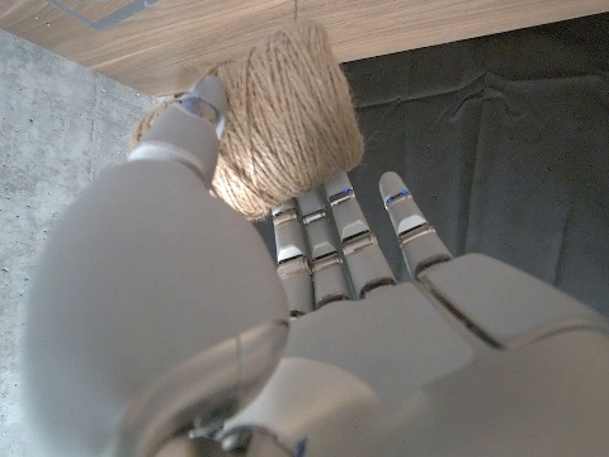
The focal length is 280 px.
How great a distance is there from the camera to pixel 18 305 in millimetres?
619

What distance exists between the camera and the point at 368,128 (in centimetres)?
50.9

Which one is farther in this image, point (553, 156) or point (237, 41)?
point (237, 41)

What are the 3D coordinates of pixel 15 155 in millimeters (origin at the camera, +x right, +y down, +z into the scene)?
(-644, -149, 609)

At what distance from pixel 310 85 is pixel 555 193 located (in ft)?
1.357

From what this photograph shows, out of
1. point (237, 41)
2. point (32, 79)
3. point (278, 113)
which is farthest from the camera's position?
point (32, 79)

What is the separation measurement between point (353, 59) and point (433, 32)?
0.138 m

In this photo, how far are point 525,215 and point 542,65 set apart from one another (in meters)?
0.189

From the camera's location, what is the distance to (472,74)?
0.438 meters

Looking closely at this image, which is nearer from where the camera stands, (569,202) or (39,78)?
(569,202)

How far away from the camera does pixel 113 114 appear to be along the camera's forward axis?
2.543 feet

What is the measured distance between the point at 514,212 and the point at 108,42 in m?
0.789

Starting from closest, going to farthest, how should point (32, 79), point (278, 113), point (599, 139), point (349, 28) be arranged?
point (278, 113)
point (599, 139)
point (349, 28)
point (32, 79)

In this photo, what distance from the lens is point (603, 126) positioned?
1.196 feet

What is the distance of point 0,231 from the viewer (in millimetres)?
592

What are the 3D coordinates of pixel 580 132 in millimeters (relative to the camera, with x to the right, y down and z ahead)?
(348, -111, 373)

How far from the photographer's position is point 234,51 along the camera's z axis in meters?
0.555

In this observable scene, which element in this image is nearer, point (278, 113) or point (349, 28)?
point (278, 113)

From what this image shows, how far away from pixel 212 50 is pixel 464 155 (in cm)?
49.3

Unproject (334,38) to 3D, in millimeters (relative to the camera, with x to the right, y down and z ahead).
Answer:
(49, -290, 480)

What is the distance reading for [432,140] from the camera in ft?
1.493

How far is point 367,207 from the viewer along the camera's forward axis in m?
0.502

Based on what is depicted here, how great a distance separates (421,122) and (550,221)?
215 mm
